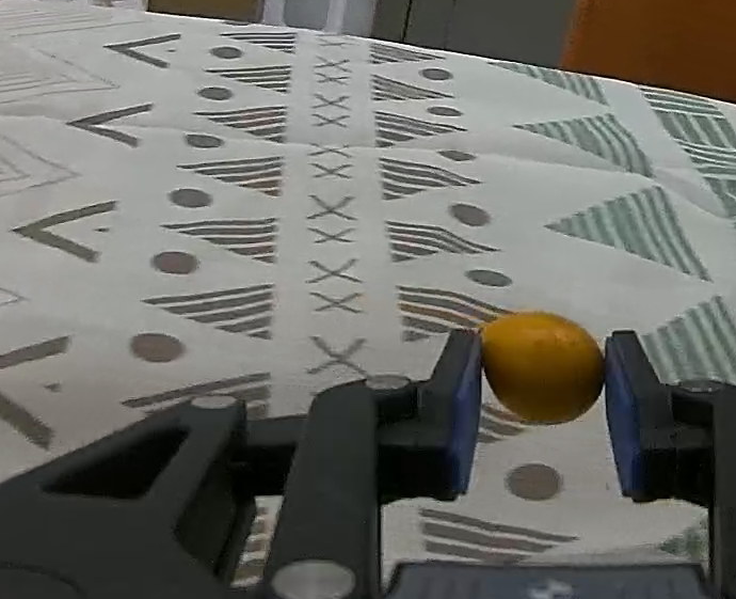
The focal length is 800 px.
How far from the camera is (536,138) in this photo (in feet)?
1.347

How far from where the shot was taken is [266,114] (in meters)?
0.398

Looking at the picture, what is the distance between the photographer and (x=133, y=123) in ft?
1.236

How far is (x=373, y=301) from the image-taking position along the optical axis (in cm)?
29.8

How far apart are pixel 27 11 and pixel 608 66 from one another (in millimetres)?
468

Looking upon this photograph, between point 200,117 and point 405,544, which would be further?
point 200,117

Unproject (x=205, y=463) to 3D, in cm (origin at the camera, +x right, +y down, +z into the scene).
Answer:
(-1.9, 1.9, 8.8)

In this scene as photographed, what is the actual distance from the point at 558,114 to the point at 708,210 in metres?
0.107

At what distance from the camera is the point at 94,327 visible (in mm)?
270

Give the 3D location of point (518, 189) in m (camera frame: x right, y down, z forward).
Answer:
(0.072, -0.053, 0.374)

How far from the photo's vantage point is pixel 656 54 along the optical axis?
656 millimetres

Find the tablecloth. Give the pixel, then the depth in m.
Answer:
(22, 196), 0.323 m

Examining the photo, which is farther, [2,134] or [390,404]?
[2,134]

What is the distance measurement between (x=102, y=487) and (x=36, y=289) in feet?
0.701

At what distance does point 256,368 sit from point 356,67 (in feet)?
0.800

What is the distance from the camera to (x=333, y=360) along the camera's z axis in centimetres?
27.4

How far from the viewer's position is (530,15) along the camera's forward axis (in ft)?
5.371

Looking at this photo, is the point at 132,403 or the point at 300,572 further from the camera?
the point at 132,403

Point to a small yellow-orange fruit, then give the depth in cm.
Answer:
(542, 367), 13.1 cm
